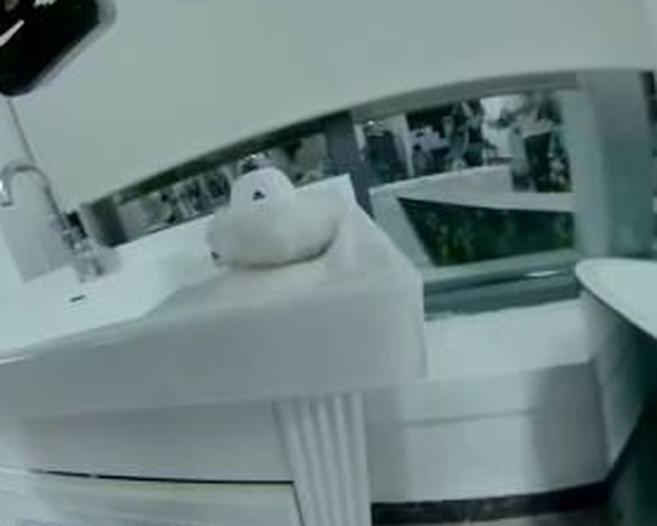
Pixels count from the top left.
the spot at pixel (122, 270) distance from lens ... 600 millimeters
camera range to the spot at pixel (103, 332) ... 157 millimeters
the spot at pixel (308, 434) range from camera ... 203 millimeters
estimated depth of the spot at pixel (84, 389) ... 156 millimeters
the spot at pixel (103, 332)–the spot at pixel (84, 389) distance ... 39 millimeters
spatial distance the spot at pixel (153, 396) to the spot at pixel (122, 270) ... 535 millimeters
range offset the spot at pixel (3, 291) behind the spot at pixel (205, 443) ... 455 millimeters
